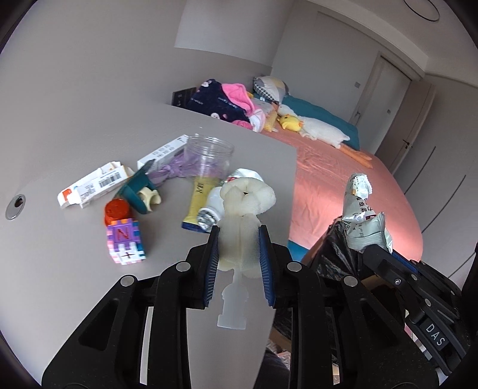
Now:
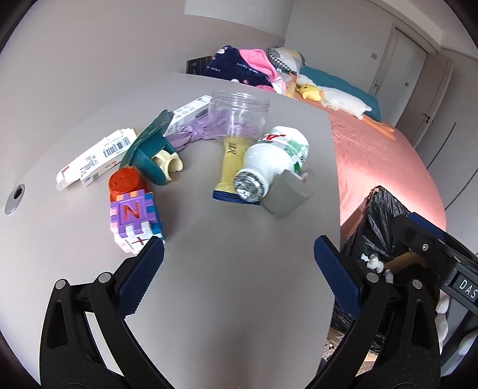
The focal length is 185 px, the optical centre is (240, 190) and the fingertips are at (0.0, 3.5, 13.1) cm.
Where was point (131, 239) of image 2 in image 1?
[121, 253]
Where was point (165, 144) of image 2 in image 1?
[147, 182]
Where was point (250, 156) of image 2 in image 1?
[211, 197]
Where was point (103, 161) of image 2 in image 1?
[99, 190]
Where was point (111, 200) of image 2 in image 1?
[107, 223]
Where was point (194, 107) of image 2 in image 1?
[173, 147]
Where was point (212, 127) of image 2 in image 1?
[187, 166]
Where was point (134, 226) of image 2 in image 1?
[125, 245]
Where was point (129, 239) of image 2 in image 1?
[120, 253]
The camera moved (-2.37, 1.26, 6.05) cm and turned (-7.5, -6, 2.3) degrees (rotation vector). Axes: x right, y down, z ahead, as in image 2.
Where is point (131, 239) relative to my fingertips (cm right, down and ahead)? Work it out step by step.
Same point in image 1: (121, 253)
Lens distortion: too large to triangulate
Estimated depth ≈ 12.0 cm
Right of the camera ≈ -8.4 cm
Down from the camera ≈ 3.8 cm
Offset = (right, down, depth) − fingertips = (-8.4, 3.8, 12.0) − (0.0, 3.5, 13.1) = (-8.4, 0.3, -1.1) cm
Is that point where the fingertips would close? no
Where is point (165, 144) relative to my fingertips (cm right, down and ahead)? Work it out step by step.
Same point in image 1: (147, 182)
Lens distortion: too large to triangulate
Estimated depth ≈ 18.6 cm
Right of the camera ≈ -8.3 cm
Down from the camera ≈ -5.1 cm
Offset = (right, down, depth) − fingertips = (-8.3, -5.1, 18.6) − (0.0, 3.5, 13.1) = (-8.3, -8.6, 5.5) cm
Is that point where the fingertips would close? no
